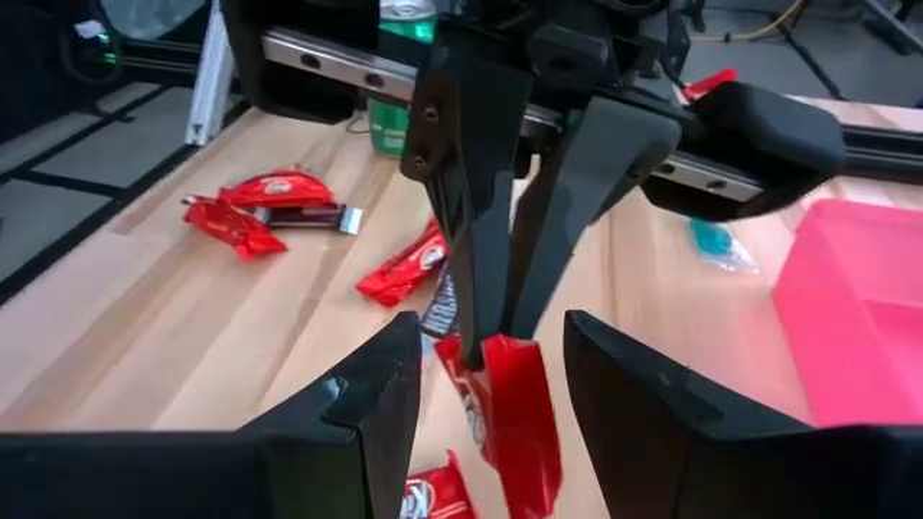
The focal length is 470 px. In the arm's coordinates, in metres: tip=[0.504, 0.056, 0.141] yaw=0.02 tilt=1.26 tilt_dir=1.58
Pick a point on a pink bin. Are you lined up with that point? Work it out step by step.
Pink bin: at (847, 296)
Going straight down, the gripper lands at: (504, 337)
Offset right in the image ≈ 0.189 m
Offset up in the image ≈ 0.099 m
Image right, in the arm's axes = (cos(yaw), sin(yaw)) = (cos(0.02), sin(0.02)) = (1.000, 0.020)
Image up, in the arm's axes = (-sin(yaw), cos(yaw)) = (-0.020, 1.000)
Move = offset right * image right + offset up * image up = 0.189 * (1.000, 0.020) + 0.099 * (-0.020, 1.000) = (0.187, 0.103) m
Target = tip + move = (0.504, 0.056) + (0.187, 0.103) = (0.691, 0.159) m
Distance to move = sqrt(0.187^2 + 0.103^2) = 0.213 m
Lined up (within 0.02 m)? 0.213 >= 0.02, so no
